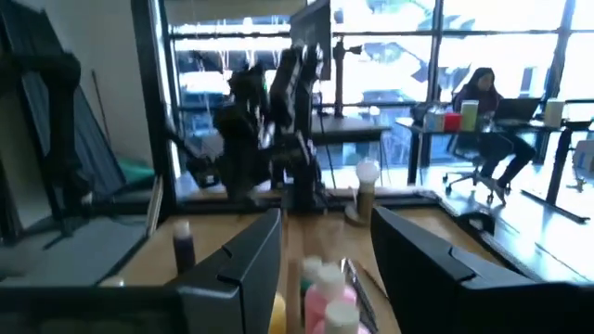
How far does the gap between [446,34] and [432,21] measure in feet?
0.74

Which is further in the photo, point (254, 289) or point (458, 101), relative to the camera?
point (458, 101)

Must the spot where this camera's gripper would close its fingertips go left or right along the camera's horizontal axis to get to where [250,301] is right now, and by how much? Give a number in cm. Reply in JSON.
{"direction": "left", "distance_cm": 2.2}

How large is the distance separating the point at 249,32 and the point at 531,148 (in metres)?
3.24

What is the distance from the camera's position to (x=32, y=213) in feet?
8.01

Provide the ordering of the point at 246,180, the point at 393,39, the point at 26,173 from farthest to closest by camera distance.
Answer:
the point at 393,39 → the point at 26,173 → the point at 246,180

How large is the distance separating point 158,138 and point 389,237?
0.76m

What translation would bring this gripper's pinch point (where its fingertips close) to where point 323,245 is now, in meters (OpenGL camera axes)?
(0.032, -0.149, -0.533)

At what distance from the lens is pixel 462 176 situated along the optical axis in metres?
3.29

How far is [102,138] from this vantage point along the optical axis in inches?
118.92

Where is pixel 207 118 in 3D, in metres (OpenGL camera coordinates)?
(-1.208, 0.612, -3.776)

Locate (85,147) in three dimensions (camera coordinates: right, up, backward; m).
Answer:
(-2.040, 0.187, -2.792)

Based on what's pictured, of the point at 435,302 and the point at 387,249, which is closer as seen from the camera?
the point at 435,302

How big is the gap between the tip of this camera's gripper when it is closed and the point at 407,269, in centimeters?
3.6

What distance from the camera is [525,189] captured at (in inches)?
123.27

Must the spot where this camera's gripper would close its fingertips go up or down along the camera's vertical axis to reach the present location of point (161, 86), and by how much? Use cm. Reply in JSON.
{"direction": "up", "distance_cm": 20.9}

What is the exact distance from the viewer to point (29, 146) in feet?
7.97

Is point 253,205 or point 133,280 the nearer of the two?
point 133,280

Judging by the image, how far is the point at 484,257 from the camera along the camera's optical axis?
587 millimetres

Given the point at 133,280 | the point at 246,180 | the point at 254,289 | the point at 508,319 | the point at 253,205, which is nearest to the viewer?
the point at 508,319

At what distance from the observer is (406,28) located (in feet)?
11.32

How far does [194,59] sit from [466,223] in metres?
3.67

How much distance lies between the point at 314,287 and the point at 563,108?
117.78 inches

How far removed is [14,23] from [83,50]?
994mm

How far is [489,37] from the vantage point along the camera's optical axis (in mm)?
3428

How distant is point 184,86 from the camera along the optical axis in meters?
3.69

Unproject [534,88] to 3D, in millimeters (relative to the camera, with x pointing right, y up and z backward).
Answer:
(2762, 940, -3573)
